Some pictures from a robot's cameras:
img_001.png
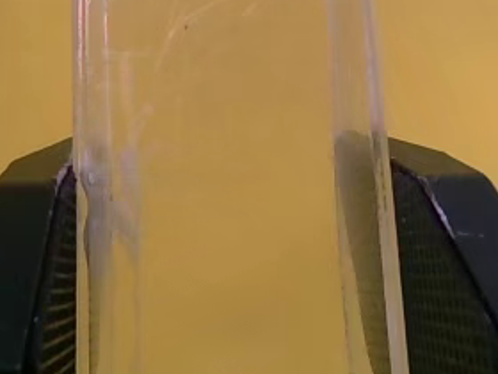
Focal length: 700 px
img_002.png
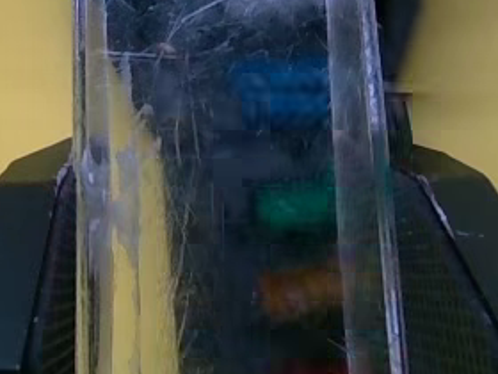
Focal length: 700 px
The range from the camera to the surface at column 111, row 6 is 9.4 centimeters.
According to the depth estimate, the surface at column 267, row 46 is 9.8 centimeters from the camera.
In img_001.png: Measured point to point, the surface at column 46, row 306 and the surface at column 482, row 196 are 4.6 centimeters apart.
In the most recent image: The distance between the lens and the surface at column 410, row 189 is 8.1 centimeters.
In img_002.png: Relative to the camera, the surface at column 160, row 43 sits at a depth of 9.5 centimeters.
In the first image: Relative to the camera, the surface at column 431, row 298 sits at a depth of 7.6 centimeters.
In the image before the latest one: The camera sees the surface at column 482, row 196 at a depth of 7.7 centimeters.
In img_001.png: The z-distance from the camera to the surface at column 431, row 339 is 7.7 centimeters.
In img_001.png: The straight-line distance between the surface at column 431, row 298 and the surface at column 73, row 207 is 4.0 centimeters.
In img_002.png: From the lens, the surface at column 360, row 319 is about 9.1 centimeters away.
